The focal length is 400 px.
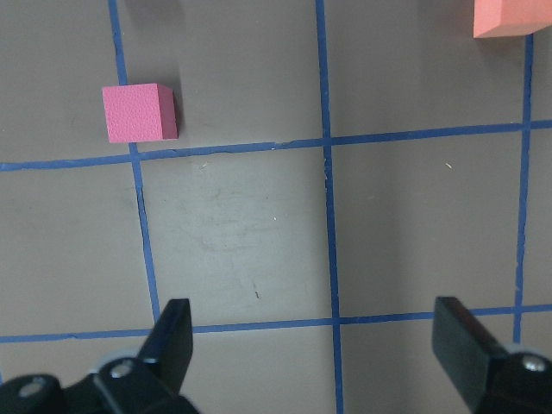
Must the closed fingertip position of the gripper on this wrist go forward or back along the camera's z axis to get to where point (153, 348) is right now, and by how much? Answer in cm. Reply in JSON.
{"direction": "back", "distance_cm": 4.8}

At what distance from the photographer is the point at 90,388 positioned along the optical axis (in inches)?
3.76

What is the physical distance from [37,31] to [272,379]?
1.750 feet

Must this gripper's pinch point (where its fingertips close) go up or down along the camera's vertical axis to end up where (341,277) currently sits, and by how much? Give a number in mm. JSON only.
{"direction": "down", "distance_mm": 55}

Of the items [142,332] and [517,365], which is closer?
[517,365]

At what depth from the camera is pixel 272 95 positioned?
0.486 meters

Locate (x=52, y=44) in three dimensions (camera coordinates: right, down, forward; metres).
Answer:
(-0.276, -0.193, 0.480)

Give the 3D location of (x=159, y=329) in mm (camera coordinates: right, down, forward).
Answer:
(-37, 37, 120)

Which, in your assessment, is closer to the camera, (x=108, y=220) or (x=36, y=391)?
(x=36, y=391)

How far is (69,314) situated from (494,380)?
22.68 inches

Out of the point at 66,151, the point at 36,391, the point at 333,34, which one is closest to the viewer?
the point at 36,391

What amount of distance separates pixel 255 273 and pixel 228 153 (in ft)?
0.524

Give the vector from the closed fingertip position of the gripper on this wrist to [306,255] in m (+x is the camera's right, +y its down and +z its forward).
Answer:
(0.019, 0.026, 0.365)

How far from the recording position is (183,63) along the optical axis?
48.1cm

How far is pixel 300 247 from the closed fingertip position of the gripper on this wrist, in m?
0.363

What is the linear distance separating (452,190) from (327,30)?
246mm

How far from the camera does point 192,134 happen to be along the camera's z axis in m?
0.497

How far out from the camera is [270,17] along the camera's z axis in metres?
0.468

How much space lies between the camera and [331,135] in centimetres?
49.4

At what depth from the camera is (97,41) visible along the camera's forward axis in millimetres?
478

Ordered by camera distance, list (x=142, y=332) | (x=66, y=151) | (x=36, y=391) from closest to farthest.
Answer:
(x=36, y=391) → (x=66, y=151) → (x=142, y=332)

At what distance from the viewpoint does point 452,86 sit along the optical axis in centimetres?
47.9

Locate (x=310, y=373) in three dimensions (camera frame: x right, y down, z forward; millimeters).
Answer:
(37, 231, 557)

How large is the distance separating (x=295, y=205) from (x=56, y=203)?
0.307 m

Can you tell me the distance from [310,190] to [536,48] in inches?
12.28

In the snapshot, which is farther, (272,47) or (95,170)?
(95,170)

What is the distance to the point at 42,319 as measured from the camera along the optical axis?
55.0cm
